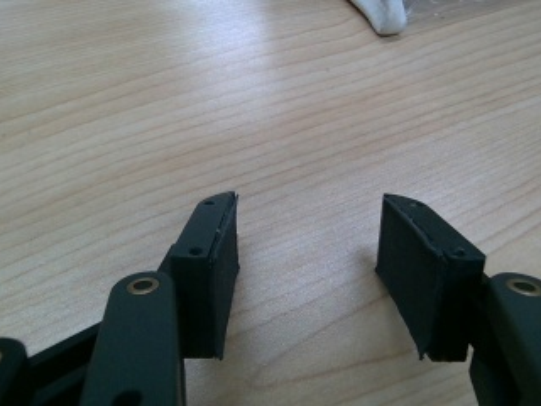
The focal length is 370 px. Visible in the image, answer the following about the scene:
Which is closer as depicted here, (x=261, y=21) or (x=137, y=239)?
(x=137, y=239)

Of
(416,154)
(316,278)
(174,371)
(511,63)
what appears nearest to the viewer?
(174,371)

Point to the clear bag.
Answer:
[438, 7]

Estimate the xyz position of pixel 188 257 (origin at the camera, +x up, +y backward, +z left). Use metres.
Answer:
(-0.010, -0.068, 0.015)

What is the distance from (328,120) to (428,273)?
3.28 inches

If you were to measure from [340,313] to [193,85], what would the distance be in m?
0.106

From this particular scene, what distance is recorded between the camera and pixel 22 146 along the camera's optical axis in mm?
135

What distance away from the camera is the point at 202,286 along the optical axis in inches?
2.74

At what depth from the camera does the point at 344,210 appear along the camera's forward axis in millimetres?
121

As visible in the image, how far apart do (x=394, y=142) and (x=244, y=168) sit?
0.056 meters

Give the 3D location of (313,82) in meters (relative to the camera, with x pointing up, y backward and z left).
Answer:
(0.050, -0.151, -0.018)

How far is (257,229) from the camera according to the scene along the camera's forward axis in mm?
118

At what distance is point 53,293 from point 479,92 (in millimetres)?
170

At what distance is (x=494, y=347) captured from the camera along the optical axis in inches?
2.41

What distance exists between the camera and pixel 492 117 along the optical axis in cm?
14.1

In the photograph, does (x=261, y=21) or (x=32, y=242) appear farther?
(x=261, y=21)

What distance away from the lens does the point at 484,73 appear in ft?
0.505

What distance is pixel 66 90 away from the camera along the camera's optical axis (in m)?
0.150
